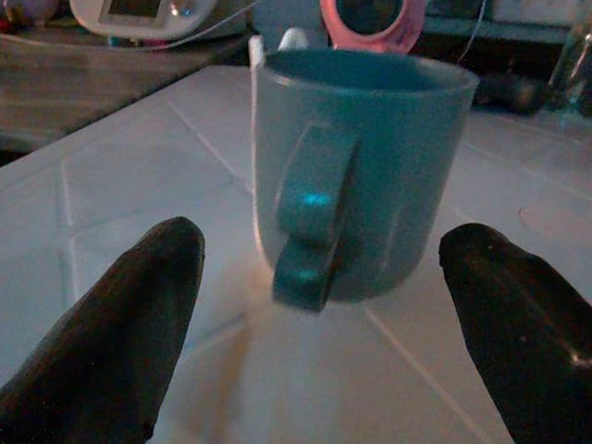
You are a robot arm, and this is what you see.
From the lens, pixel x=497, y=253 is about 0.080 m away.
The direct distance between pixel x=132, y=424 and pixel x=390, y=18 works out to 0.495 m.
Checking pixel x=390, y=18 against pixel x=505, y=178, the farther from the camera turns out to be pixel x=390, y=18.
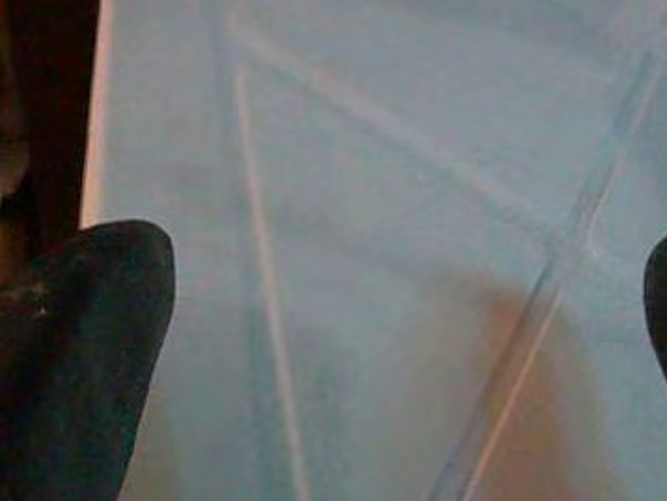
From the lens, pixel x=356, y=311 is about 0.140 m away.
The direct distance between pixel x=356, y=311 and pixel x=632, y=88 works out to 0.118 m.
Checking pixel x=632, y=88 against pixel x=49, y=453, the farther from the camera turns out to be pixel x=632, y=88.
